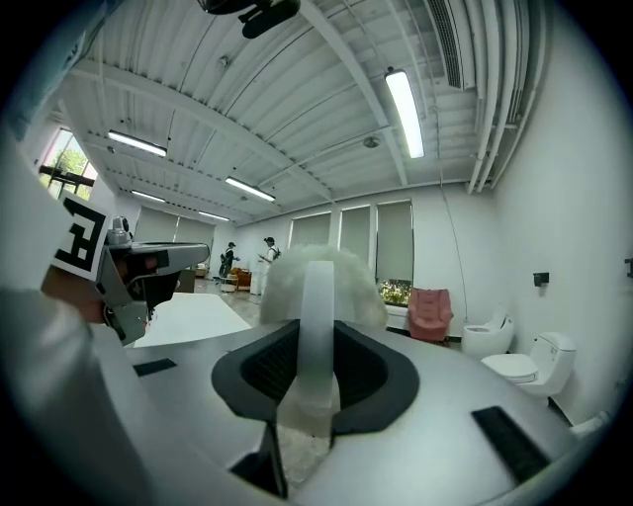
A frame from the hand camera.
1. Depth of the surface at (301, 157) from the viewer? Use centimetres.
I'd say 236.9 cm.
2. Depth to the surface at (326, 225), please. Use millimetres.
Roughly 3837 mm.
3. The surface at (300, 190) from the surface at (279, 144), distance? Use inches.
My estimate is 58.1 in.
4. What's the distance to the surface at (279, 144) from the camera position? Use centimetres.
Close to 208.4 cm.
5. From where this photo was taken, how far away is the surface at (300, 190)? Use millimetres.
It's about 3528 mm away.
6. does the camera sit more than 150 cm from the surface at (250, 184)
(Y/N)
Y.
